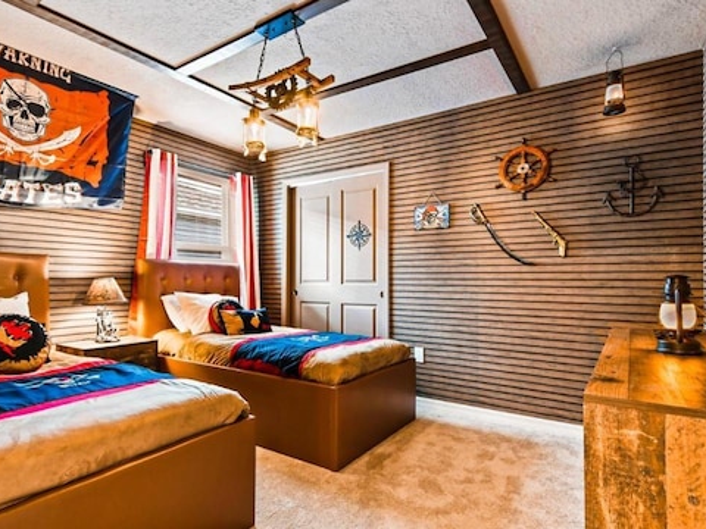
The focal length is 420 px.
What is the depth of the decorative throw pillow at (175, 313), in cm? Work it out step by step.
Endpoints: (167, 294), (181, 332)
Real span ≈ 35.8 cm
Span in pixels = sqrt((181 - 167)^2 + (332 - 294)^2) = 40 px
Depth = focal length * real span / span in pixels = 420 * 35.8 / 40 = 375.9 cm
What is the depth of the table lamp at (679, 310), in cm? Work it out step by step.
Endpoints: (676, 274), (679, 355)
Real span ≈ 33.3 cm
Span in pixels = sqrt((679 - 676)^2 + (355 - 274)^2) = 81 px
Depth = focal length * real span / span in pixels = 420 * 33.3 / 81 = 172.7 cm
